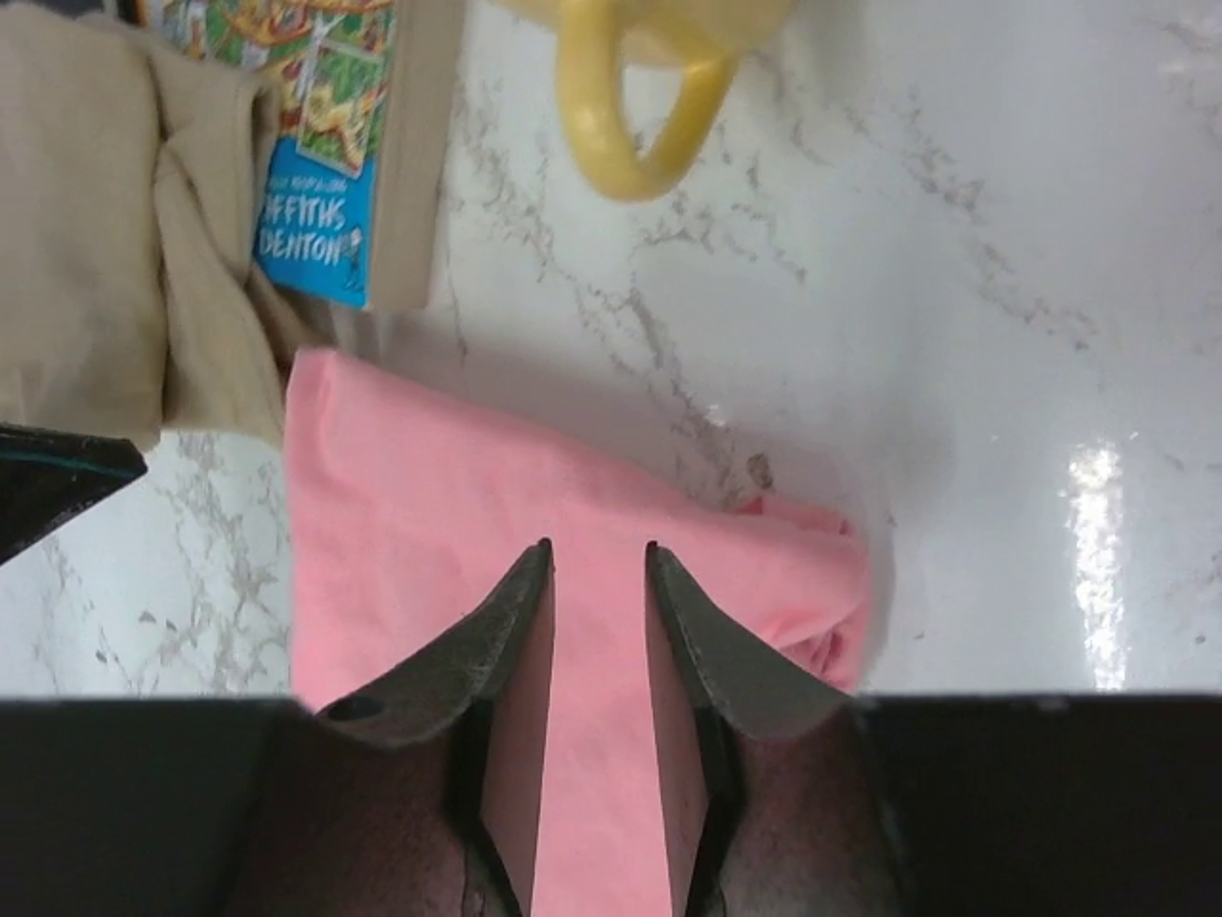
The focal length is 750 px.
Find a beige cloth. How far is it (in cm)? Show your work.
Location: (142, 323)
Edge pixels: (157, 39), (157, 438)
Span in pixels = 438 - 39 = 399 px
Physical span ≈ 14.9 cm
Depth = focal length * physical span / span in pixels = 750 * 14.9 / 399 = 28.0 cm
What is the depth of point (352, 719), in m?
0.069
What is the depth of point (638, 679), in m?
0.242
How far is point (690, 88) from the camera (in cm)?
19.5
